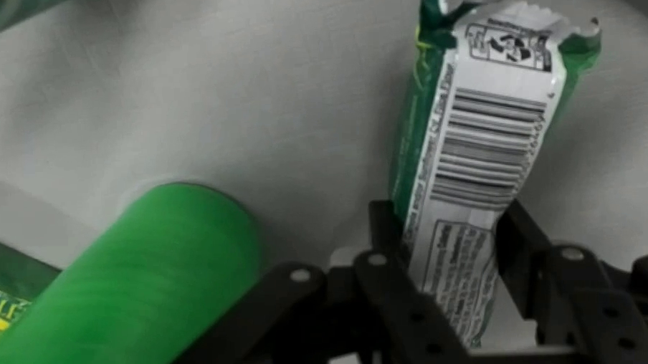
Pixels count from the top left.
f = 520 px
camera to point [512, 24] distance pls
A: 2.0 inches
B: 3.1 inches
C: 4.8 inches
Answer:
C: 4.8 inches
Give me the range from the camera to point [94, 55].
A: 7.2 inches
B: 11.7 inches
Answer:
A: 7.2 inches
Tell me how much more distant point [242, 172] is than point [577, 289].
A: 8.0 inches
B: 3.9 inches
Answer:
B: 3.9 inches
